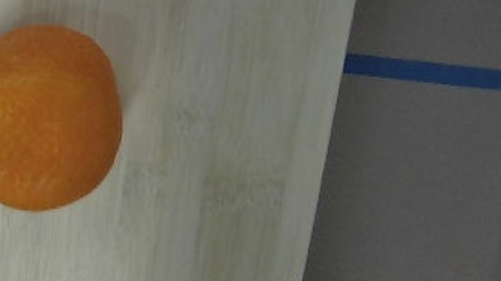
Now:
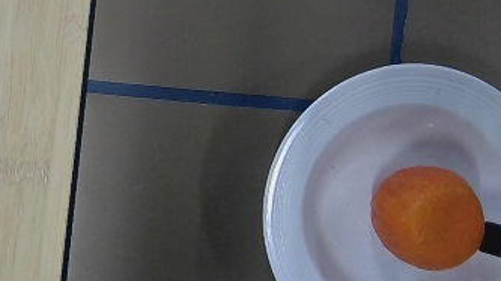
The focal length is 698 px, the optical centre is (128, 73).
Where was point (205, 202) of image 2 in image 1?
out of view
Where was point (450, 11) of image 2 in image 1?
out of view
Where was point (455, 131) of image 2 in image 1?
out of view
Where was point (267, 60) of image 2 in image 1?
out of view
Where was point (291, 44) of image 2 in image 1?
out of view
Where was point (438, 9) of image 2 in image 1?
out of view
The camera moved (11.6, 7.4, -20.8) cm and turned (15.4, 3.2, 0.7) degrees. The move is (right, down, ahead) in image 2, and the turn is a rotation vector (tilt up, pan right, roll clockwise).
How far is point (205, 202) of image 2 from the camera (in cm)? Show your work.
In image 1: out of view, so can't triangulate
Estimated depth ≈ 53.4 cm
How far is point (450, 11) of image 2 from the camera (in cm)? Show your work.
In image 1: out of view, so can't triangulate
Estimated depth ≈ 54.1 cm
